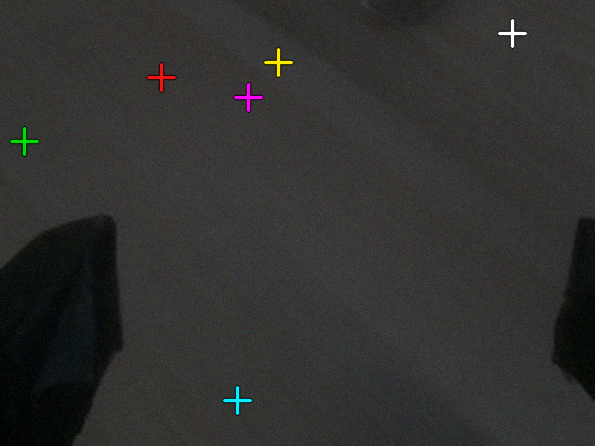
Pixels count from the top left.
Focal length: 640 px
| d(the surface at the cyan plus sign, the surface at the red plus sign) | 10.9 cm |
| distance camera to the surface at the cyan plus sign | 15.0 cm |
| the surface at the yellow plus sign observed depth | 20.4 cm |
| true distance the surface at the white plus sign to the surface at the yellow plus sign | 7.5 cm |
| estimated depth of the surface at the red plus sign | 20.5 cm |
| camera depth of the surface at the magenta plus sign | 19.7 cm |
